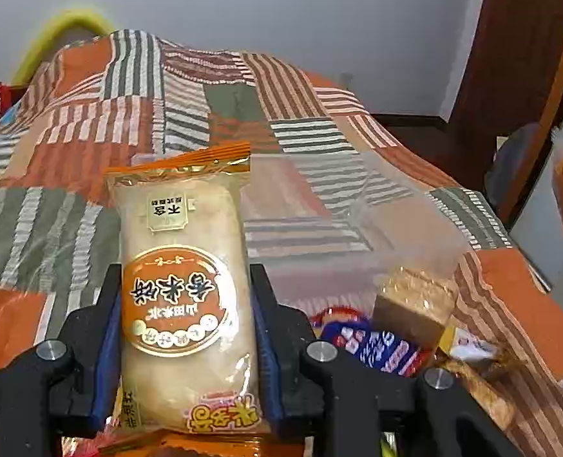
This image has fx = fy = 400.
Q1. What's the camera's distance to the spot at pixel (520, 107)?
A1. 71.4 in

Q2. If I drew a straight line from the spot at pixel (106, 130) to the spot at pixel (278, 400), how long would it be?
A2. 21.1 in

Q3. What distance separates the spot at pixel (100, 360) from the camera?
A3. 3.0 in

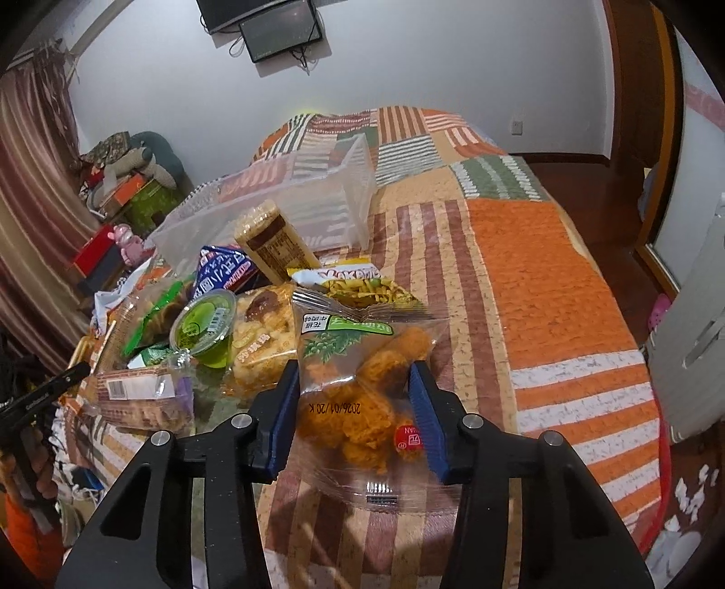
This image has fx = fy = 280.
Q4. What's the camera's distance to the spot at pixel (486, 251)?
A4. 7.9 in

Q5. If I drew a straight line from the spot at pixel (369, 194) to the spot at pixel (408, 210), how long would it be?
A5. 2.0 in

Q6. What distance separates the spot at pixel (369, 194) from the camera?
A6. 11.2 in

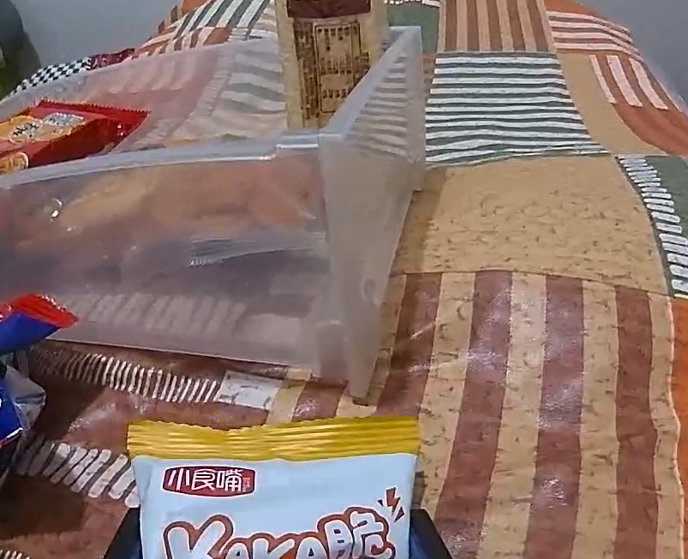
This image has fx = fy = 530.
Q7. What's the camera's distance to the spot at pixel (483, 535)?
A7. 4.4 in

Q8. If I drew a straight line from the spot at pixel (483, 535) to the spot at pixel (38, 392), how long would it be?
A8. 5.5 in

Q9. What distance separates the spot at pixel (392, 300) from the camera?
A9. 6.9 in

